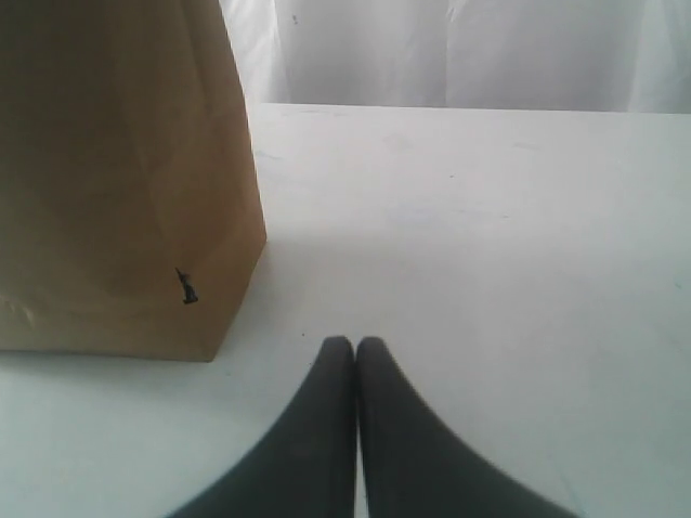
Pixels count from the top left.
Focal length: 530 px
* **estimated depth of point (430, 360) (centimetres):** 34.6
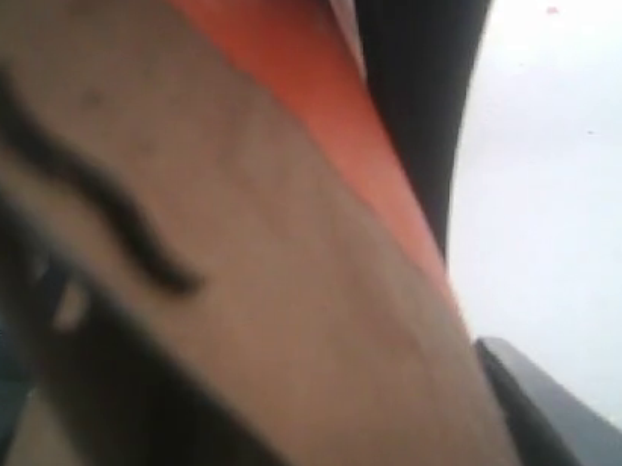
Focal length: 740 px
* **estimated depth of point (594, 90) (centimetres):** 42.6
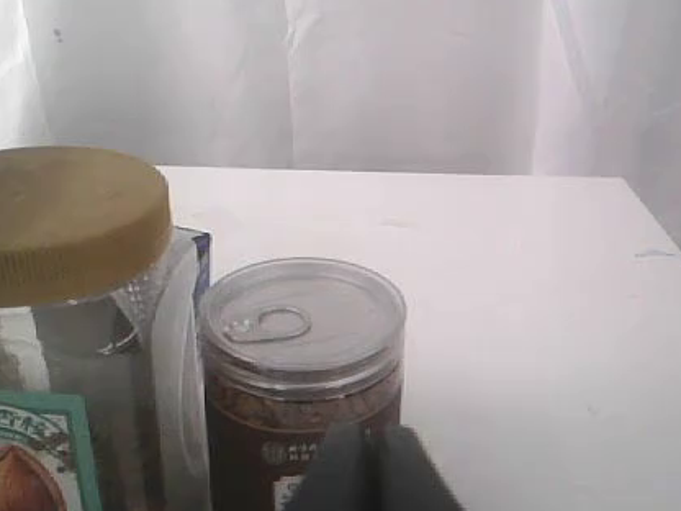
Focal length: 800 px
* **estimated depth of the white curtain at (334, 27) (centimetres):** 78.6
